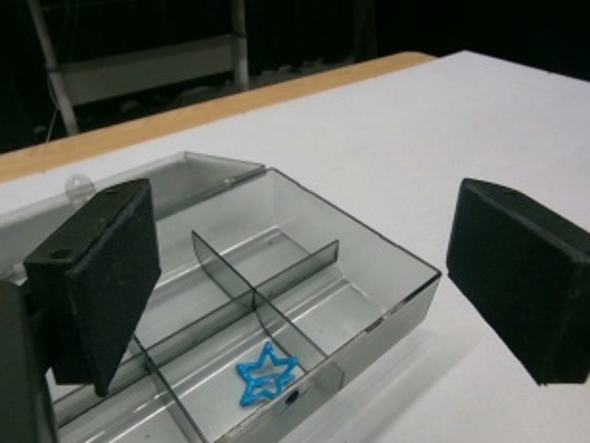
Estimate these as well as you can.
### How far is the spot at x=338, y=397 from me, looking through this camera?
Maybe 19.2 cm.

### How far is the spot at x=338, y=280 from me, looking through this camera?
Maybe 24.5 cm.

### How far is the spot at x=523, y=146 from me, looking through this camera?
Maybe 39.6 cm.

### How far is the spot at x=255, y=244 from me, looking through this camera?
Maybe 27.4 cm.

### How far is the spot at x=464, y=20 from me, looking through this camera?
Maybe 110.2 cm.

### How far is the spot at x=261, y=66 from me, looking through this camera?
Maybe 246.4 cm.

